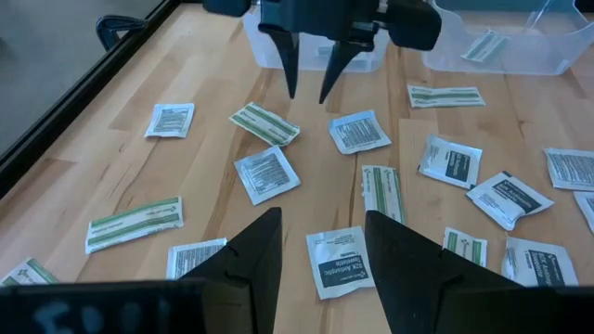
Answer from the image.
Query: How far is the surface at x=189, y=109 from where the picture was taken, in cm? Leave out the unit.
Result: 38.0
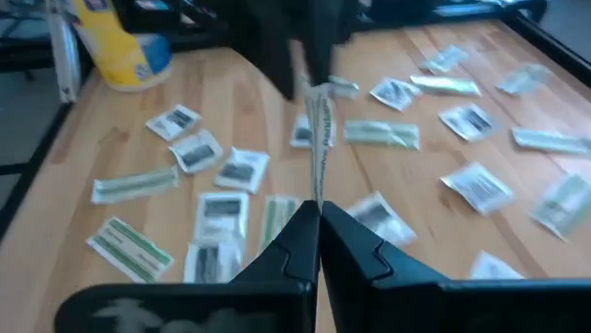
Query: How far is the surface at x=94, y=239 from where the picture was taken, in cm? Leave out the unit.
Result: 31.0
